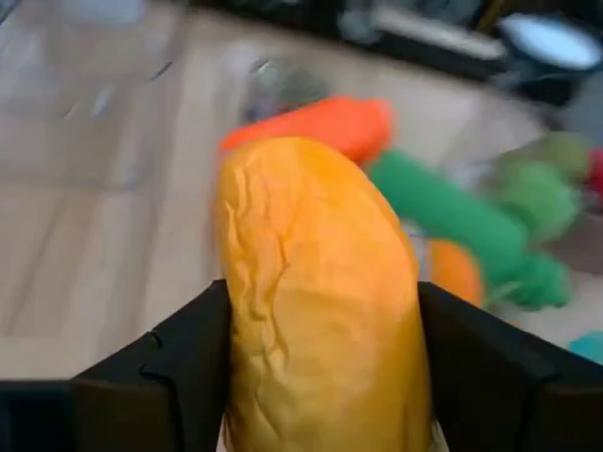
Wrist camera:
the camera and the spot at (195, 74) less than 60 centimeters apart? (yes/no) Yes
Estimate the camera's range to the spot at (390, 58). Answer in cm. I'd estimate 61.1 centimeters.
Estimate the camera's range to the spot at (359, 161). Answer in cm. It's about 35.1 centimeters away.
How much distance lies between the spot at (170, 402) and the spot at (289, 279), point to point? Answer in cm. Roughly 3.6 centimeters.
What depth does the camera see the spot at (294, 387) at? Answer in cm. That's 7.6 centimeters.
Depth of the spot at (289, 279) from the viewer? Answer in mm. Depth: 85 millimeters.
